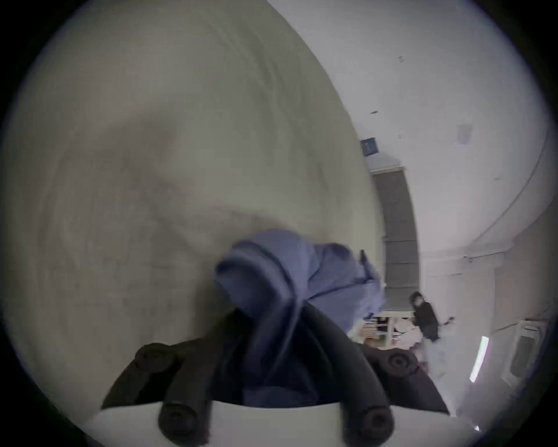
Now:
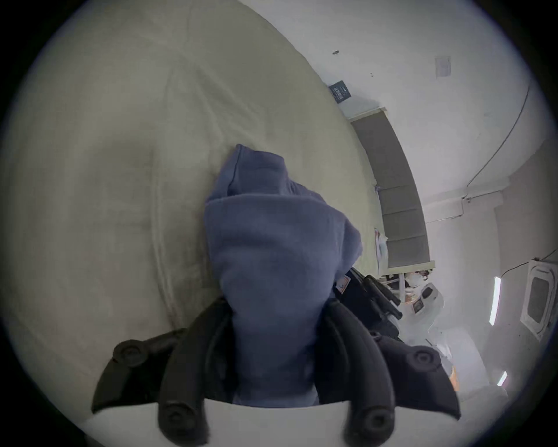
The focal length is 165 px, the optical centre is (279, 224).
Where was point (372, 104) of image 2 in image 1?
[394, 161]
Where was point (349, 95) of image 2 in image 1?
[376, 151]
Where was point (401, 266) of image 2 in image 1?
[393, 311]
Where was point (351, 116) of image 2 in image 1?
[374, 169]
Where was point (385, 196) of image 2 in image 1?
[390, 247]
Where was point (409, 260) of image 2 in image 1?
[402, 307]
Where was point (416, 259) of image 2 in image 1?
[408, 307]
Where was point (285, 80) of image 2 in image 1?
[339, 152]
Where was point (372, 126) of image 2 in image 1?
[390, 182]
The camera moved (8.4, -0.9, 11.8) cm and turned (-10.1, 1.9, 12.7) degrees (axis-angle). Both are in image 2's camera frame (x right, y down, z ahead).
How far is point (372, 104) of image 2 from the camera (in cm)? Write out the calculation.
In image 1: (394, 161)
Lens distortion: too large to triangulate
Depth: about 93.3 cm
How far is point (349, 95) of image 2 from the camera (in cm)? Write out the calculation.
In image 1: (376, 151)
Lens distortion: too large to triangulate
Depth: about 89.0 cm
